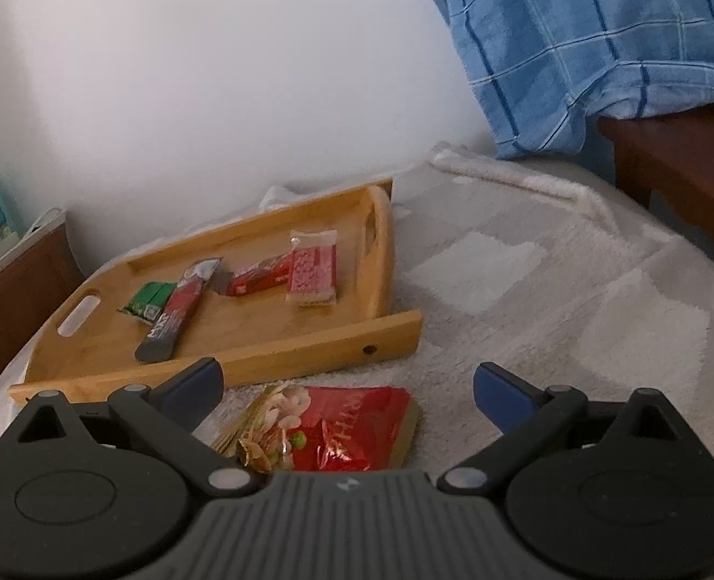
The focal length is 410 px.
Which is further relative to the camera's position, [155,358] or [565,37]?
[565,37]

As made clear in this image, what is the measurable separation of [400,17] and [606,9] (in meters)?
0.300

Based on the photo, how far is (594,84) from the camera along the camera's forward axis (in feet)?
1.255

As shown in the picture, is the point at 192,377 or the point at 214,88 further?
the point at 214,88

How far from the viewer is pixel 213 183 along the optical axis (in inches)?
26.11

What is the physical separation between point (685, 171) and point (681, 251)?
12.3cm

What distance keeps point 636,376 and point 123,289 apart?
50.6cm

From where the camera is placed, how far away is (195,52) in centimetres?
53.8

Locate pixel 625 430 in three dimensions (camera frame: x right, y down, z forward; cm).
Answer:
(5.4, 2.9, 6.6)

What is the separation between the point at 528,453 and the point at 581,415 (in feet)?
0.075

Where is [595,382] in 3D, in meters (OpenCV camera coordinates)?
(0.117, 0.047, 0.172)

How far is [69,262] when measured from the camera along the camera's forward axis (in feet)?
2.244

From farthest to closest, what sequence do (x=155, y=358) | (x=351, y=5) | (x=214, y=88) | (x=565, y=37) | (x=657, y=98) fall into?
1. (x=214, y=88)
2. (x=351, y=5)
3. (x=565, y=37)
4. (x=657, y=98)
5. (x=155, y=358)

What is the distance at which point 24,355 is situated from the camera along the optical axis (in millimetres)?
434

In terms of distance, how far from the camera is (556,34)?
15.72 inches

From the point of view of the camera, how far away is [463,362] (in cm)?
20.9

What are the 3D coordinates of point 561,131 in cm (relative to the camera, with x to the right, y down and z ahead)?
(25.3, -19.1, 42.5)

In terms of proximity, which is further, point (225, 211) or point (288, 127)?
point (225, 211)

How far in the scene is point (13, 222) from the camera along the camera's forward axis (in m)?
0.671

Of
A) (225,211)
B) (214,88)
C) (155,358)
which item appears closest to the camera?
(155,358)

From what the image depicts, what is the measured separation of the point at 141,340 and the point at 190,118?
44.3 centimetres

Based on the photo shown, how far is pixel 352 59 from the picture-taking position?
21.29 inches

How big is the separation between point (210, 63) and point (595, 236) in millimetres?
599
